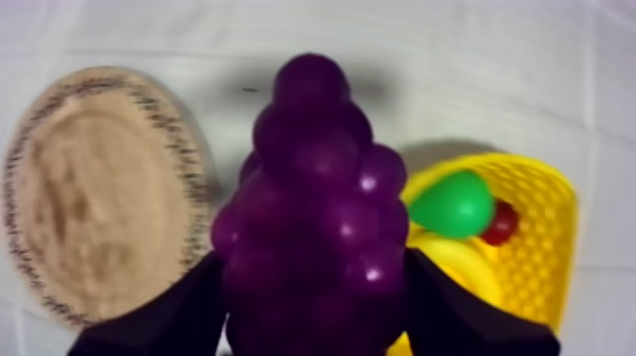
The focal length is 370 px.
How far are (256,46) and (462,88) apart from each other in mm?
213

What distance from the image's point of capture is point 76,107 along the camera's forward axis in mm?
334

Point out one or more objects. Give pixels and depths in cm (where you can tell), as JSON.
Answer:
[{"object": "basket", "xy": [544, 275], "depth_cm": 30.1}, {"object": "board", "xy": [94, 189], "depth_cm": 34.2}, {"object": "green pear", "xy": [451, 204], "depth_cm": 30.3}, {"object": "banana", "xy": [455, 266]}, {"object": "small red fruit", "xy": [500, 222], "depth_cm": 32.3}]

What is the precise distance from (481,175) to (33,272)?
515 mm

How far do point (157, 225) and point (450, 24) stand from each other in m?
0.370

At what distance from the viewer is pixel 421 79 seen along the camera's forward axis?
0.353 metres

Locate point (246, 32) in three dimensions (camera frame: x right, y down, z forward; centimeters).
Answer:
(-8.3, -14.8, 34.4)

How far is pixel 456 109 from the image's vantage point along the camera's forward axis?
1.167 ft

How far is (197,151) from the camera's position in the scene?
1.099 feet

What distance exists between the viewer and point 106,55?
0.337 metres

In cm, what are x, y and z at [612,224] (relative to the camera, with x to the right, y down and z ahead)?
(36.9, 5.9, 37.2)

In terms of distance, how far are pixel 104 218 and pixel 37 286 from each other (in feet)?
0.487

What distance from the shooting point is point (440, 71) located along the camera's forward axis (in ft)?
1.161

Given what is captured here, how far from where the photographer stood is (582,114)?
36.3 centimetres

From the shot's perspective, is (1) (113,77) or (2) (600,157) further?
(2) (600,157)

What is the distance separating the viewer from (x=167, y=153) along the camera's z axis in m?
0.337
